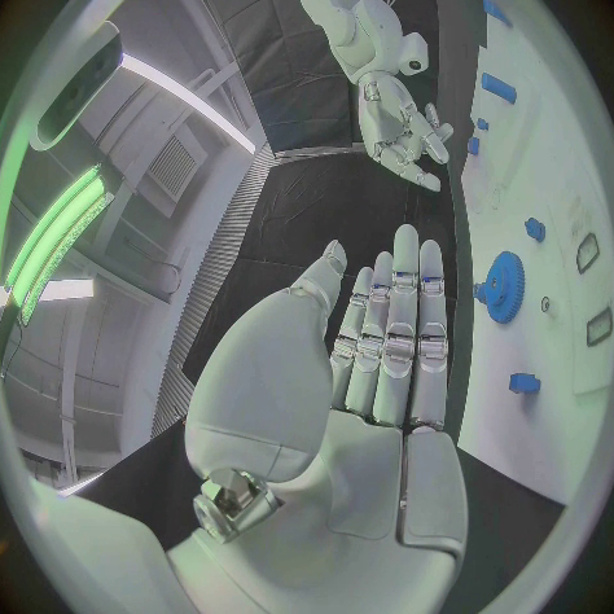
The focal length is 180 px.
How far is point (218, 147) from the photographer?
1907mm

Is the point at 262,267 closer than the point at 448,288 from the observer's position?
No

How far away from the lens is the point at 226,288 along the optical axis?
1.079 m

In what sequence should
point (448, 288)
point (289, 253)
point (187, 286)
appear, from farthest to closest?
point (187, 286) → point (289, 253) → point (448, 288)

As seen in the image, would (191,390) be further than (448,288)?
Yes

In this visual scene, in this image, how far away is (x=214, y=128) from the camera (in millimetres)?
1701

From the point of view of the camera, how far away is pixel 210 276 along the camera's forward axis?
124.6 centimetres

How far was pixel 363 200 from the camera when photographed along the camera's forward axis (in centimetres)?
85.6

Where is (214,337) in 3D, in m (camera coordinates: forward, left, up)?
(0.972, 0.564, -0.148)

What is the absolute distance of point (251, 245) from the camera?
42.93 inches

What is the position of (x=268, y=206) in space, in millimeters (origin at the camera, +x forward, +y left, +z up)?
(1129, 268, 562)

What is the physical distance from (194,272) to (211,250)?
249 millimetres

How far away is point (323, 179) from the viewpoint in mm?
1002

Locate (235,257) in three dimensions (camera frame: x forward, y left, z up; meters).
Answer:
(1.173, 0.516, 0.286)

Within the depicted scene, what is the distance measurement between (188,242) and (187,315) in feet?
2.373

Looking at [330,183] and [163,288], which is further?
[163,288]

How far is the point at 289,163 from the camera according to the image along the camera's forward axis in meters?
1.180

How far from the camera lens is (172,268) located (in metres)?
1.517

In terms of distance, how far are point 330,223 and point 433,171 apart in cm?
67.7

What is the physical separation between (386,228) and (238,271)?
35.16 inches

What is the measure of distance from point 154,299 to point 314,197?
161.0 centimetres

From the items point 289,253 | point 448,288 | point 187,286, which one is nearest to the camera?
point 448,288

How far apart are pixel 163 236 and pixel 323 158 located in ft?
6.151
